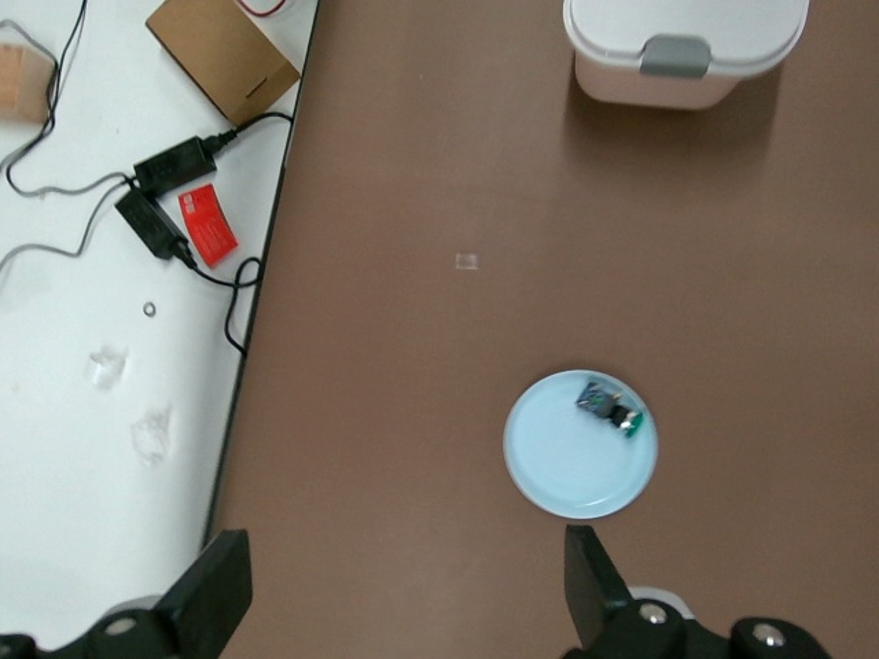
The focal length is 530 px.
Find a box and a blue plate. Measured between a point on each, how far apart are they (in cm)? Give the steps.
Box: pixel (25, 69), depth ≈ 77.7 cm
Blue plate: pixel (572, 460), depth ≈ 67.7 cm
Difference across the image ≈ 95.2 cm
Depth difference = 77.7 - 67.7 = 10.0 cm
Straight-line distance = sqrt(difference across the image^2 + depth difference^2) = sqrt(95.2^2 + 10.0^2) = 95.7 cm
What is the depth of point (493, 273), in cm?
70.5
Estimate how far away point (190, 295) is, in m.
0.756
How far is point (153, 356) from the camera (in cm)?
76.0
